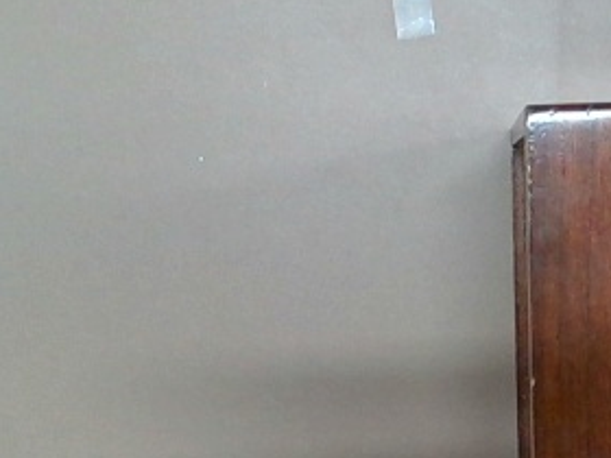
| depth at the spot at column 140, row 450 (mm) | 597 |
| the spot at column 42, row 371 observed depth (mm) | 607 |
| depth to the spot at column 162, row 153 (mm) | 579 |
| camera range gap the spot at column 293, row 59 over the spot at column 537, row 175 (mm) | 228 |
